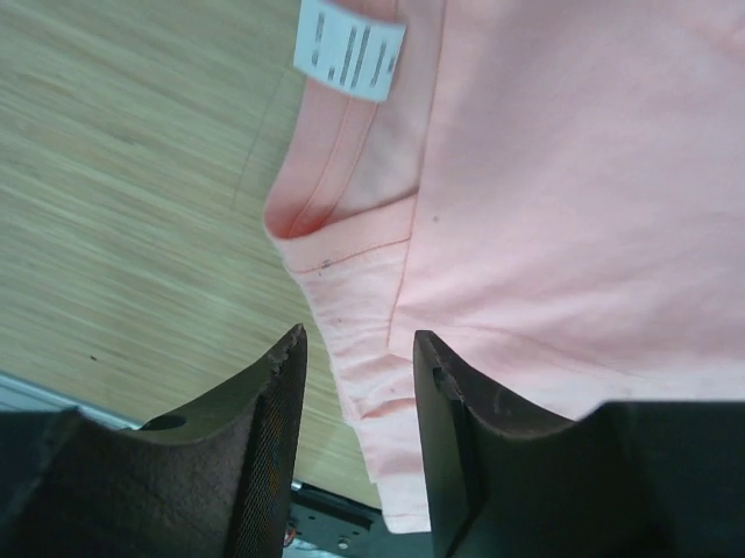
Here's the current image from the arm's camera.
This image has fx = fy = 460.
If the gripper wants to steer clear of the cloth at (x=537, y=204), which way should it move laterally?
left

which way does the white label at (x=347, y=51) need to move to get to the cloth at (x=537, y=204)? left or right?
right

To be placed on the white label at (x=347, y=51), does the cloth at (x=537, y=204) have to go down or up in the frame?
up

